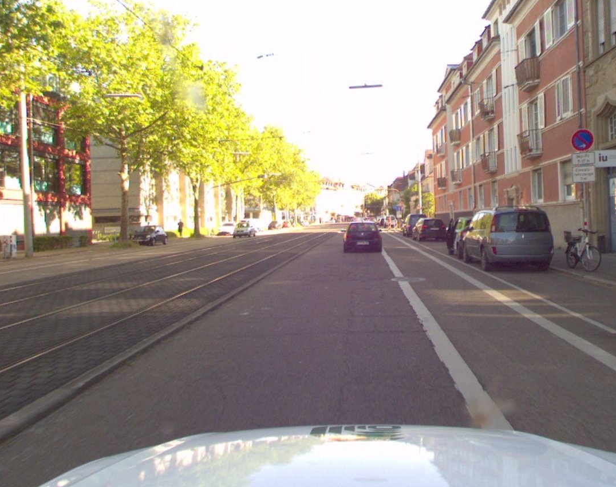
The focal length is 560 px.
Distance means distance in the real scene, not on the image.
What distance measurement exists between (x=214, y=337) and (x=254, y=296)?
12.4 ft

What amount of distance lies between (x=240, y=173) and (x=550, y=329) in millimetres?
61740

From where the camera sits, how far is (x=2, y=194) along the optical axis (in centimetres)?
3330

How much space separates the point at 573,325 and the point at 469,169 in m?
33.4

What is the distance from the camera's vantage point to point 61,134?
34.4m

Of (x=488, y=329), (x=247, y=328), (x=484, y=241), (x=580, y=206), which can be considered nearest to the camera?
(x=488, y=329)

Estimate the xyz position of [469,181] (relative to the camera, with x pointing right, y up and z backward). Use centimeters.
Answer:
(1194, 448, -3963)

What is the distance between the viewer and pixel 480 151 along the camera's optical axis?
36.4 m

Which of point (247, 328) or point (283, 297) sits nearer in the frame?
point (247, 328)

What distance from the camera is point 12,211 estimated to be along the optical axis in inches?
1359

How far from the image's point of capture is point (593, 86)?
58.6ft

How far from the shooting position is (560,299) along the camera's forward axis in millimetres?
9920

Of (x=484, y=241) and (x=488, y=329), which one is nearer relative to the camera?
(x=488, y=329)

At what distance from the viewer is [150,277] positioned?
14552 mm

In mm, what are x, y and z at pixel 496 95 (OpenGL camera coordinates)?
(10848, 8369, -30621)

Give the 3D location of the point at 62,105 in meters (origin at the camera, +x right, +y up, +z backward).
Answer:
(-14.67, 8.31, -34.33)

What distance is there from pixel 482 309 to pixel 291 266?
9.33m

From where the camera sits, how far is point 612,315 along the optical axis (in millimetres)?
8246

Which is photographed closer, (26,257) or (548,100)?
(548,100)

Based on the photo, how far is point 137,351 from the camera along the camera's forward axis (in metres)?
6.51

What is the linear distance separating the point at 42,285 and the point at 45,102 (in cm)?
2855

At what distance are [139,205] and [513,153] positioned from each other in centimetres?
3670

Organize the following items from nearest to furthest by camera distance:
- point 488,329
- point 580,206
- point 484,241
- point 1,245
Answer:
point 488,329, point 484,241, point 580,206, point 1,245
